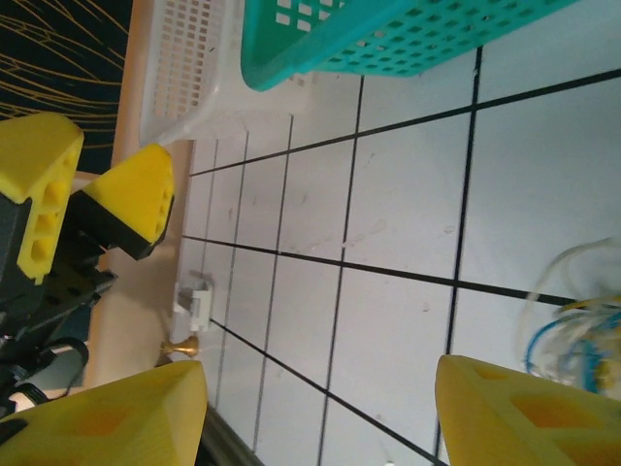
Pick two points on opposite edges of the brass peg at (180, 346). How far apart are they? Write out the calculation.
Actual size ≈ 5.1 cm
Edges: (161, 346), (198, 346)
Size in the image = 198 - 161 = 37 px
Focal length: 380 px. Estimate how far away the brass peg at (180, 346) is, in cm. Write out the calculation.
Depth = focal length * actual size / size in the image = 380 * 5.1 / 37 = 52.4 cm
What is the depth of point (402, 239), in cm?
25.0
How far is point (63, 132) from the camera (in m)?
0.147
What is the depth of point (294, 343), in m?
0.339
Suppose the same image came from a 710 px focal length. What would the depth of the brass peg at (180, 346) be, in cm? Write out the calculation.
Depth = focal length * actual size / size in the image = 710 * 5.1 / 37 = 97.9 cm
